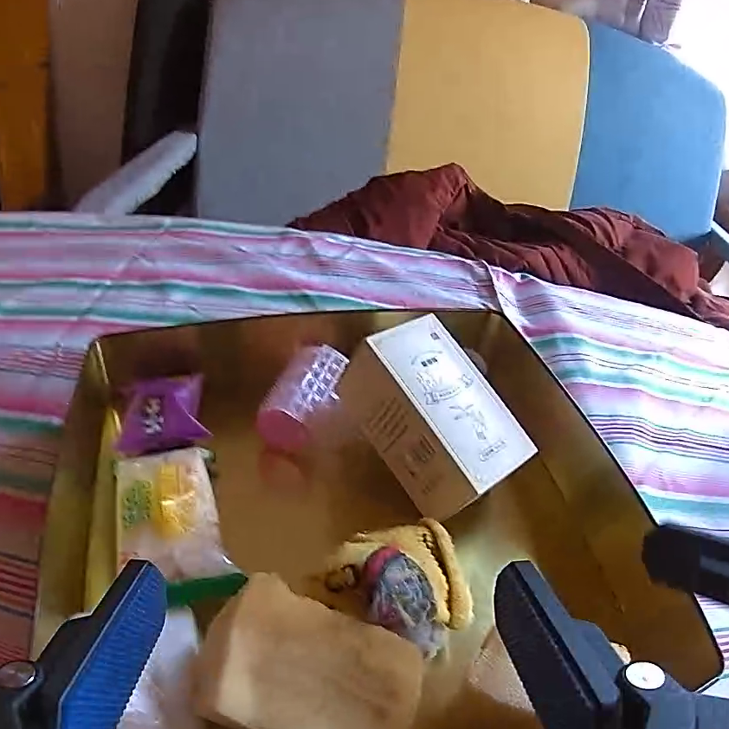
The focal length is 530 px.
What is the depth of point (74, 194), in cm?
127.8
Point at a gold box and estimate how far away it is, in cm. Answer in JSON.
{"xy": [568, 512], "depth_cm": 29.1}
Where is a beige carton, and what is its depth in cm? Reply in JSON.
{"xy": [415, 391], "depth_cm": 25.5}
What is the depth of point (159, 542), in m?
0.22
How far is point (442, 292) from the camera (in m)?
0.47
